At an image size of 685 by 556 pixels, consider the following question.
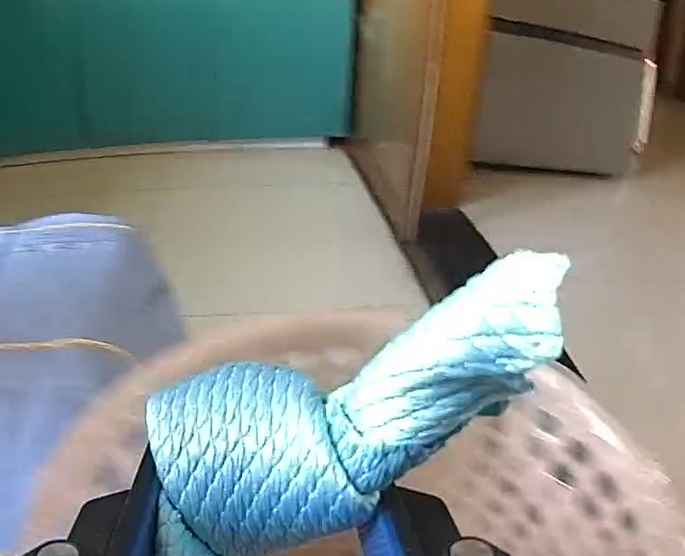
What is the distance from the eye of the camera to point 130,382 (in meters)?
0.242

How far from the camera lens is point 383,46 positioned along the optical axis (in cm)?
140.3

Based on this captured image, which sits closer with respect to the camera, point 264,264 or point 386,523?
point 386,523

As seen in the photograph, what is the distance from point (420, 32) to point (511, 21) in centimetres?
54.7

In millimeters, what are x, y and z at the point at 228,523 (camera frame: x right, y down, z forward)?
(-20, 45, 93)

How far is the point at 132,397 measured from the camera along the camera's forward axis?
233 mm

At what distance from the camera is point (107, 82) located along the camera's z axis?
1.517 meters

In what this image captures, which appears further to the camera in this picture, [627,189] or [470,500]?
[627,189]

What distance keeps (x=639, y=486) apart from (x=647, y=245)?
1547 mm

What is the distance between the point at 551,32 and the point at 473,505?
65.23 inches

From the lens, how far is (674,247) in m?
1.571

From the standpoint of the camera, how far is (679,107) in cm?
352.3

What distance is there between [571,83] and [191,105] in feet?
4.069

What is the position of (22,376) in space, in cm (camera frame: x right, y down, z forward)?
(-19.8, 6.1, 30.2)

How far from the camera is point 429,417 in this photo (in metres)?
0.094

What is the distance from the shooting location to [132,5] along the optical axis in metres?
1.406

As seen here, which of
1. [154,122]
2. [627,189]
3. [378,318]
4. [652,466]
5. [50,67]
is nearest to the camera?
[652,466]
